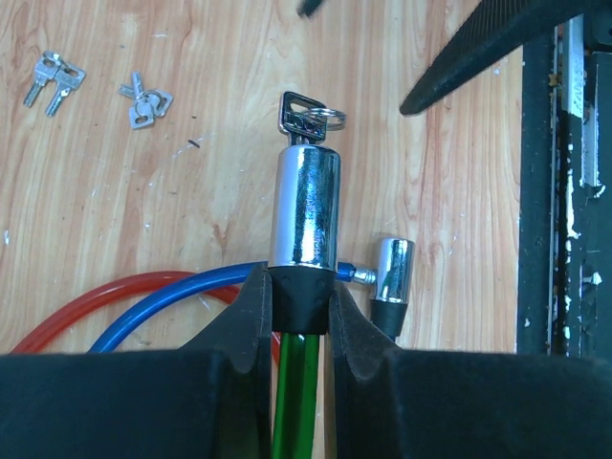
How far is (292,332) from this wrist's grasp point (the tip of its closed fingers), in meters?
0.03

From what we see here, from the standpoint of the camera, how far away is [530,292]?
0.911 feet

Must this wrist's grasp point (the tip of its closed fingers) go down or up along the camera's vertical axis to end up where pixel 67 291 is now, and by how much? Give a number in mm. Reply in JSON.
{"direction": "down", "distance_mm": 22}

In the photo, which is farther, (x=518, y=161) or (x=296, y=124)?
(x=518, y=161)

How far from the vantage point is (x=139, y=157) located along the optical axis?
0.29m

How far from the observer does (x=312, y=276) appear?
0.12 m

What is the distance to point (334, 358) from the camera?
7.8 cm

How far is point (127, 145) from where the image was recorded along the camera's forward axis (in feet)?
0.96

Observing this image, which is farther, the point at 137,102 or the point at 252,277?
the point at 137,102

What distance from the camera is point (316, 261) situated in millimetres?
121

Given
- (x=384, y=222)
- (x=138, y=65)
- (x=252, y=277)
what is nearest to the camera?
(x=252, y=277)

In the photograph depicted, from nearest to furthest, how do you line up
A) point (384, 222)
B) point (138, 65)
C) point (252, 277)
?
point (252, 277) → point (384, 222) → point (138, 65)

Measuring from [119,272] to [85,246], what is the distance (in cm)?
3.0

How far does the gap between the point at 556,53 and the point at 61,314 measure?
398mm

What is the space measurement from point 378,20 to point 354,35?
0.87 inches

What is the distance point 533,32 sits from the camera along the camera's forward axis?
4.32 inches

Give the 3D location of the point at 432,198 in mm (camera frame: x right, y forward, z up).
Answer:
(87, 285, 21)

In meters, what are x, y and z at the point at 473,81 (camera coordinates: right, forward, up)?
(0.122, 0.299, 0.107)

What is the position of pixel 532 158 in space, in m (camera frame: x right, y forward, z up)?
(0.163, 0.295, 0.051)

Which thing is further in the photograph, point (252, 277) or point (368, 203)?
point (368, 203)

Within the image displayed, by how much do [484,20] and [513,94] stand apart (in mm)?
207

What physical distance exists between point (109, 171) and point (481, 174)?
0.26m

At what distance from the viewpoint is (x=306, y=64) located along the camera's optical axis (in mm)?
302

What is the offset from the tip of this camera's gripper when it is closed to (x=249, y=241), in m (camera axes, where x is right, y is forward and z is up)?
(-0.039, 0.132, 0.012)

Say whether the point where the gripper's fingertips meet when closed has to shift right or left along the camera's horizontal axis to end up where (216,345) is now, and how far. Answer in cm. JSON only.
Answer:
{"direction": "left", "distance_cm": 1.9}

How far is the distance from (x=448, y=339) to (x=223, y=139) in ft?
0.67

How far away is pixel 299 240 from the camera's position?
0.398 ft
